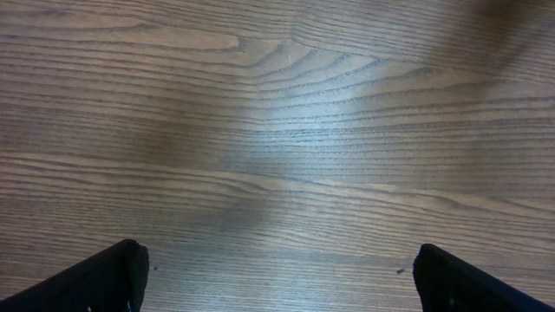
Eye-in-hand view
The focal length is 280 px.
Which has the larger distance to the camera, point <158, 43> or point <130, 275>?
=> Point <158, 43>.
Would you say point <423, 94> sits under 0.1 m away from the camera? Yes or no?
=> No.
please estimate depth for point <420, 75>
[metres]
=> 0.272 m.
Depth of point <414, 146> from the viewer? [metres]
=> 0.277 m.
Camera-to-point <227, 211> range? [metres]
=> 0.264 m.
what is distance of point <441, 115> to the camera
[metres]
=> 0.277 m.
